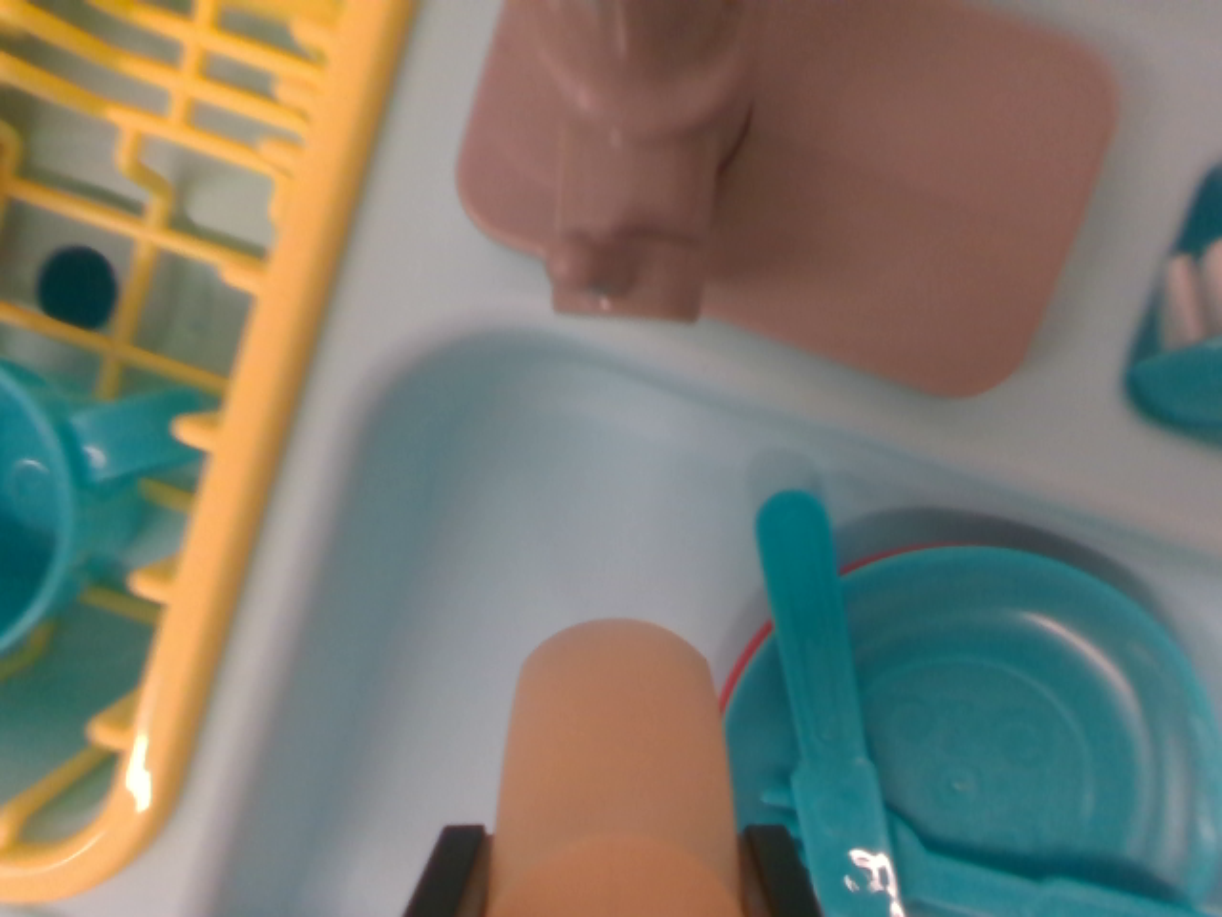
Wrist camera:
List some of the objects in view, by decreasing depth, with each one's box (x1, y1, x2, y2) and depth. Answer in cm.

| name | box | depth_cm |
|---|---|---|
| teal plastic plate | [726, 546, 1222, 902] | 23.6 |
| teal plastic fork | [756, 491, 903, 917] | 23.3 |
| teal plastic cup | [0, 361, 210, 655] | 20.1 |
| yellow dish rack | [0, 0, 412, 902] | 17.7 |
| brown toy faucet | [487, 621, 743, 917] | 12.6 |
| brown toy faucet | [510, 0, 758, 321] | 11.8 |

